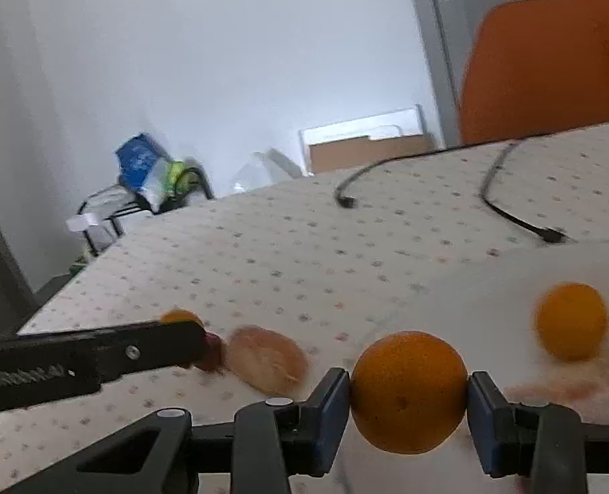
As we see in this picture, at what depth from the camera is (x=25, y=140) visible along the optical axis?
2.363 metres

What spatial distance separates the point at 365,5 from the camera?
63.67 inches

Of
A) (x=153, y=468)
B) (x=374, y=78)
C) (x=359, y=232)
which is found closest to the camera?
(x=153, y=468)

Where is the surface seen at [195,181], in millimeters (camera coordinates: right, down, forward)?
(-476, -280, 2113)

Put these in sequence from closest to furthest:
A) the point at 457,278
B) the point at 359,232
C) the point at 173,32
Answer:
1. the point at 457,278
2. the point at 359,232
3. the point at 173,32

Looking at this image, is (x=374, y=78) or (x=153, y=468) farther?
(x=374, y=78)

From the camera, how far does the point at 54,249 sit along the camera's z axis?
2.687m

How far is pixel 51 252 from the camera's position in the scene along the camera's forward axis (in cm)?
270.3

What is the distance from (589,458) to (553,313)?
16.0 cm

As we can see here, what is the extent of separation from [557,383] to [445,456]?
2.34 inches

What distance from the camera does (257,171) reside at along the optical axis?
72.20 inches

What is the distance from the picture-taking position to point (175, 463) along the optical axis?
0.077m

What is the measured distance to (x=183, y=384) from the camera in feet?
1.098

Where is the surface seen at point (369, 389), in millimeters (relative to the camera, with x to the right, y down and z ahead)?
(17, 38, 129)

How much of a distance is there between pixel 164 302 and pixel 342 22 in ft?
4.952

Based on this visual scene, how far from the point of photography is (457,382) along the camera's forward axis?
12.4cm

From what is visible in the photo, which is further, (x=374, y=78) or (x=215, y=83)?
(x=215, y=83)

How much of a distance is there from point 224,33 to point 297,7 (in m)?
0.318

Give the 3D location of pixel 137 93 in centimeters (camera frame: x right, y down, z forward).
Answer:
(-76.4, -66.8, 206.3)

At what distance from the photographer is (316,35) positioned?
1.727 meters

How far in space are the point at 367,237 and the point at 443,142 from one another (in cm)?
145.2

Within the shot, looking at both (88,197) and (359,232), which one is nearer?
(359,232)

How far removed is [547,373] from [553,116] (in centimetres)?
54.9
